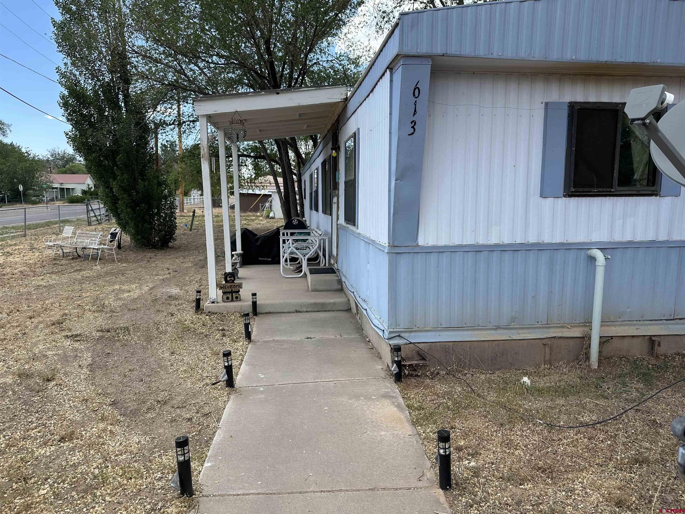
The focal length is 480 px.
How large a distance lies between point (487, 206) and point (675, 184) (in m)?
1.82

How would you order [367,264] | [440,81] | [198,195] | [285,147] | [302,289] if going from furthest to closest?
[198,195], [285,147], [302,289], [367,264], [440,81]

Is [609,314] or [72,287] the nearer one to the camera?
[609,314]

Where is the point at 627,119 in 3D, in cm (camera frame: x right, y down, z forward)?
(260, -125, 435)

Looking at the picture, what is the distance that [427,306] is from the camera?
4.39 m

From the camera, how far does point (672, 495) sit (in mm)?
2566

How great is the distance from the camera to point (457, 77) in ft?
13.7

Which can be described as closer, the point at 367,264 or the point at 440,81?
the point at 440,81

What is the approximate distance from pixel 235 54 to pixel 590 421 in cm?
1223

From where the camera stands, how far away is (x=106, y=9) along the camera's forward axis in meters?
12.6

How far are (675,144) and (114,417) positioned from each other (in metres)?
4.17

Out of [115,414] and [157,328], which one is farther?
[157,328]

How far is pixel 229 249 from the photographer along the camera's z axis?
799cm

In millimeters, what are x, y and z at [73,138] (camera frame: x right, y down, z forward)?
(-6965, -3074, 12336)

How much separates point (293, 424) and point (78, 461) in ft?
4.62

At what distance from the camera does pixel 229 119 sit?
700 centimetres

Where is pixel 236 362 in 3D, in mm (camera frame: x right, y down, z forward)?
(-1071, 1059, 4801)

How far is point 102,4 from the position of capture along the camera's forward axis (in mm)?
12609

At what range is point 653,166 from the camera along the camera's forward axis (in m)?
4.44

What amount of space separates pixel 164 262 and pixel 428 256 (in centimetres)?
930

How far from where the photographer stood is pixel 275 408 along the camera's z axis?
12.2 feet

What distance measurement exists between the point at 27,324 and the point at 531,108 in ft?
22.0

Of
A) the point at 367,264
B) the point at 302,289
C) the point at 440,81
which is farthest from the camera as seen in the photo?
the point at 302,289
